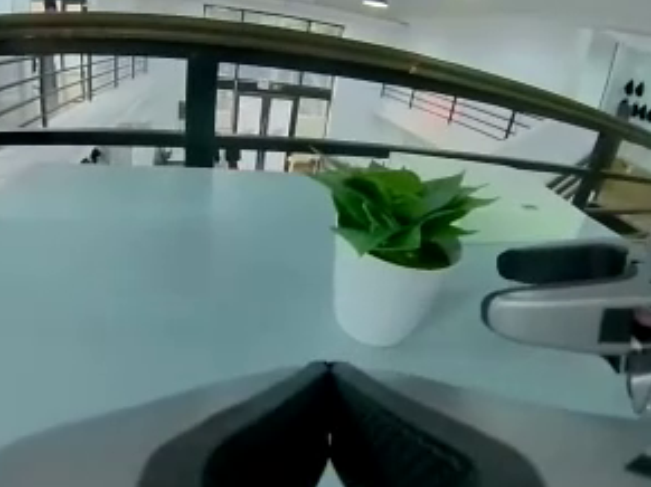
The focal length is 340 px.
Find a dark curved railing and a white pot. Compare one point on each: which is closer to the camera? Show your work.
Dark curved railing: pixel (276, 36), depth ≈ 59.0 cm
White pot: pixel (390, 269), depth ≈ 22.4 cm
Compare the depths: 22.4 < 59.0
Closer: white pot
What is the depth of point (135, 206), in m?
0.43
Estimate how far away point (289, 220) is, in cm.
47.0
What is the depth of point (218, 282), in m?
0.33
